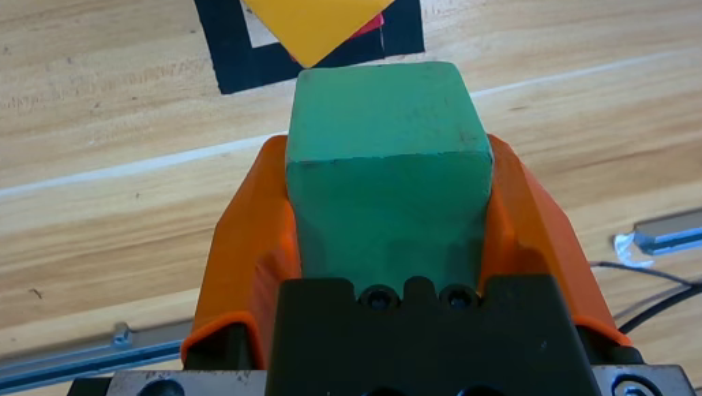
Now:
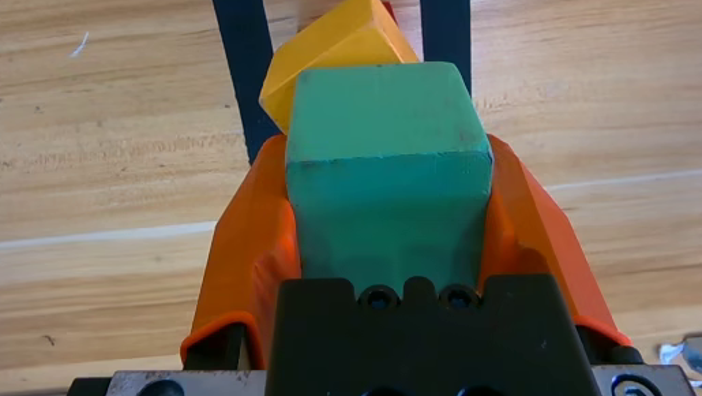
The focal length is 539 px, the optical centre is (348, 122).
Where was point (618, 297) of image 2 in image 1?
[572, 191]
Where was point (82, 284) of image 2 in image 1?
[65, 230]
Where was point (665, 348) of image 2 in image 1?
[619, 238]
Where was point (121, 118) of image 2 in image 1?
[91, 52]
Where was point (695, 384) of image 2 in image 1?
[649, 271]
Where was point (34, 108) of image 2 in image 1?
[3, 49]
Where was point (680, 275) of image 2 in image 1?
[625, 164]
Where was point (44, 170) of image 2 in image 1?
[17, 113]
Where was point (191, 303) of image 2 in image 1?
[174, 239]
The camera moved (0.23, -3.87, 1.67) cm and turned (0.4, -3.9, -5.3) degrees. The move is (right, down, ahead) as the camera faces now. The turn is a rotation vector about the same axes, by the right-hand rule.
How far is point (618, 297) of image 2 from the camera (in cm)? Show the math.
In image 1: (572, 191)
Lens distortion: small
With the camera's turn undone = (572, 191) rotated by (-0.4, 3.9, 5.3) degrees = (609, 220)
Disparity in y = 220 - 297 = -77 px
Pixels from centre = 220 - 122 = 98 px
Depth = (focal length * move down - pixels from centre * move ahead) / disparity = (539 * (-3.87) - 98 * 1.67) / (-77) = (-2085.93 - 163.66) / (-77) = -2249.59 / (-77) = 29.2 cm
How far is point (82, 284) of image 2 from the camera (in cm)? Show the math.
In image 1: (65, 230)
Lens distortion: small
With the camera's turn undone = (65, 230) rotated by (-0.4, 3.9, 5.3) degrees = (101, 206)
Disparity in y = 206 - 284 = -78 px
Pixels from centre = 206 - 122 = 84 px
Depth = (focal length * move down - pixels from centre * move ahead) / disparity = (539 * (-3.87) - 84 * 1.67) / (-78) = (-2085.93 - 140.28) / (-78) = -2226.21 / (-78) = 28.5 cm
